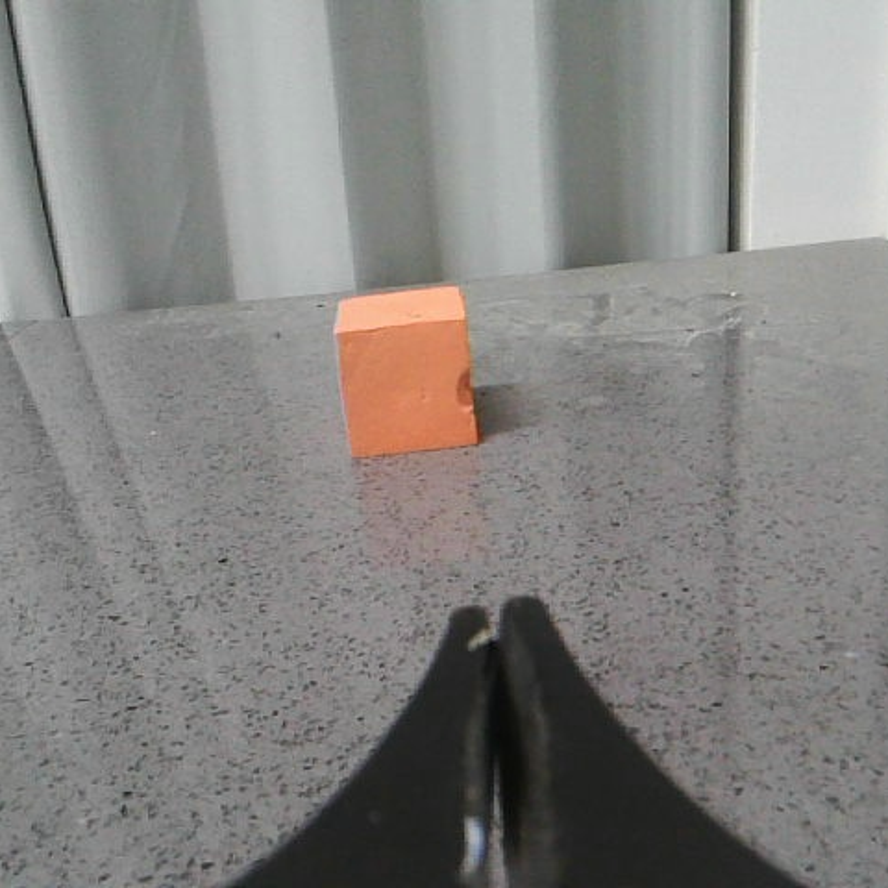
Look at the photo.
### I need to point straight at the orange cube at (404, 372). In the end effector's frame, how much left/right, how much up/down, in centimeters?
It's 4.1 centimeters left and 4.7 centimeters down in the gripper's frame.

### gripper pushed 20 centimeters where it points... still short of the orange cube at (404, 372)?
yes

